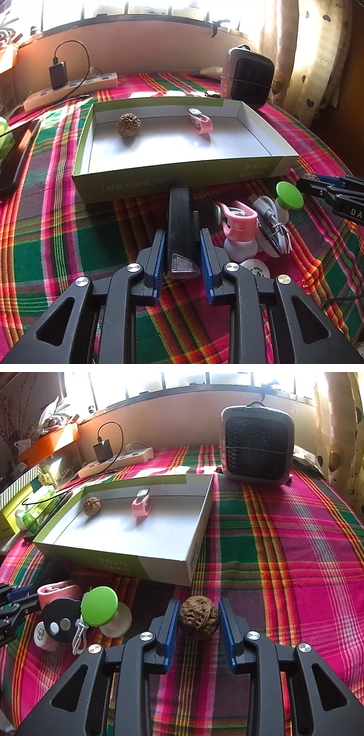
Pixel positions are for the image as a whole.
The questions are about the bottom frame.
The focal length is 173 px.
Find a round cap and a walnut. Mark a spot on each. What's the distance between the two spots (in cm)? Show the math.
Round cap: pixel (99, 605), depth ≈ 10.9 cm
Walnut: pixel (198, 618), depth ≈ 10.1 cm
Offset in the image plane ≈ 7.2 cm
Depth offset = 10.9 - 10.1 = 0.8 cm
Distance = √(offset in the image plane² + depth offset²) = √(7.2² + 0.8²) = 7.2 cm
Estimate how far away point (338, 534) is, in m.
0.175
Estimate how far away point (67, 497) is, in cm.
30.9
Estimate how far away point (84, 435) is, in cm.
43.4
